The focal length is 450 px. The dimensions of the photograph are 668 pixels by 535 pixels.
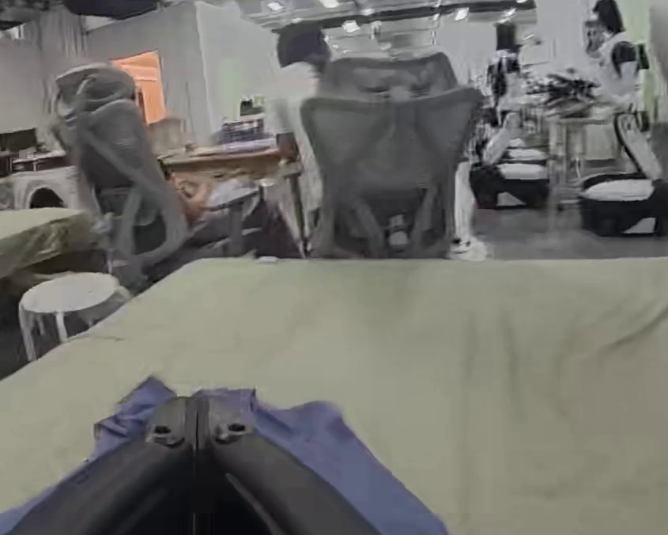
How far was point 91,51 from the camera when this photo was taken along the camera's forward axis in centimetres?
649.8

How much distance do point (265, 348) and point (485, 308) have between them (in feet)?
1.508

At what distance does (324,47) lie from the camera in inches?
58.84

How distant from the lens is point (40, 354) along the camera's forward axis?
1.166 m

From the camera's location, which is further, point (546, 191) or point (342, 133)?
point (546, 191)

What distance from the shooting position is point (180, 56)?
6292mm

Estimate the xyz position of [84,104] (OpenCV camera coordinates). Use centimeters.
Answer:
(-78.9, -53.0, 122.3)

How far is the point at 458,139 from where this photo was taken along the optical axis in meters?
1.238

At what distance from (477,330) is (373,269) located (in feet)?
1.340

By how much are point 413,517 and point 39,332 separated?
114.1cm

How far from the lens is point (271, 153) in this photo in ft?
6.126

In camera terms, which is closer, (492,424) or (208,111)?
(492,424)

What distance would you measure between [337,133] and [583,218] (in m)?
2.568

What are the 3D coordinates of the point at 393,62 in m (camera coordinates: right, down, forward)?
(0.176, -0.511, 1.083)

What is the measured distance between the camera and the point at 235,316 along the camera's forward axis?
0.953 metres

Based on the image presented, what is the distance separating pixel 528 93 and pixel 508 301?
9.957ft

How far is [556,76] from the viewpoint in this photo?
2610 mm

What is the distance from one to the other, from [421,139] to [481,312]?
519 millimetres

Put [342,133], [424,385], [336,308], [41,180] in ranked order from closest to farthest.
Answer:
[424,385], [336,308], [342,133], [41,180]

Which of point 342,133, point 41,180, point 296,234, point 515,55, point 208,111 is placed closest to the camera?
point 342,133

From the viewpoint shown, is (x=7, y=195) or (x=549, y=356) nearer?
(x=549, y=356)

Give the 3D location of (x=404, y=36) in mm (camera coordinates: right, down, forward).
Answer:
(1512, -4118, 7613)

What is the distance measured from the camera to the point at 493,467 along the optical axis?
511 mm
